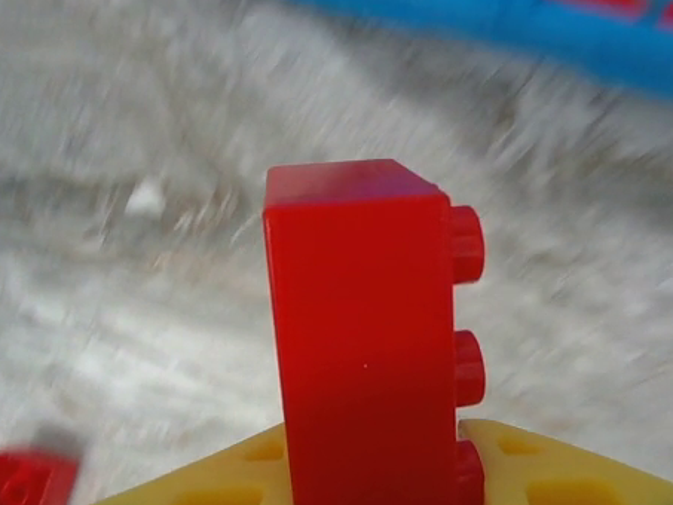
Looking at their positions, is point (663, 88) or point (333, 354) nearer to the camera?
point (333, 354)

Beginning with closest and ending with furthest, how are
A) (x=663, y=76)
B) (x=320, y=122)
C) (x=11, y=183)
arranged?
(x=663, y=76) → (x=320, y=122) → (x=11, y=183)

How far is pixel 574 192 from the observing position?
0.281 m

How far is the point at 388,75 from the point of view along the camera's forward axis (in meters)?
0.313

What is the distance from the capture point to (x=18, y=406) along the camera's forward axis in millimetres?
314

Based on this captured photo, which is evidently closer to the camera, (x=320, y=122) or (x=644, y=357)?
(x=644, y=357)

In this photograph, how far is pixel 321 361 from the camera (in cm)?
6.3

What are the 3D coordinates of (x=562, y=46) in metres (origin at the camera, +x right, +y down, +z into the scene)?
(0.104, -0.095, 0.254)

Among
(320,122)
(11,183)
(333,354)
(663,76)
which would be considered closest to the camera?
(333,354)

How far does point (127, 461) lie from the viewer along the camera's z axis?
0.974 feet

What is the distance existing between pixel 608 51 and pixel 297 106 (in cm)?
16.1

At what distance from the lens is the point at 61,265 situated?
32.6cm

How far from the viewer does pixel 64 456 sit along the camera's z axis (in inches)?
11.94

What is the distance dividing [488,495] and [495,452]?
0.036ft

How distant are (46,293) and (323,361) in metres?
0.303

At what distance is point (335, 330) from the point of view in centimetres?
6.2

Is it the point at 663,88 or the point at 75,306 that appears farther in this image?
the point at 75,306

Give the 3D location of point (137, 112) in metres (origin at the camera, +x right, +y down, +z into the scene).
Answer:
(-0.113, -0.080, 0.338)

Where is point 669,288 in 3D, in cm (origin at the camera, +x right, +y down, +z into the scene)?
(15.8, 1.8, 26.3)

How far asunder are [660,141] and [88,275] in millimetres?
306

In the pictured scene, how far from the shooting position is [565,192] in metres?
0.282

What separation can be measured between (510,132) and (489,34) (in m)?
0.052

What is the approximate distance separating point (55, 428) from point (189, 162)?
152 millimetres
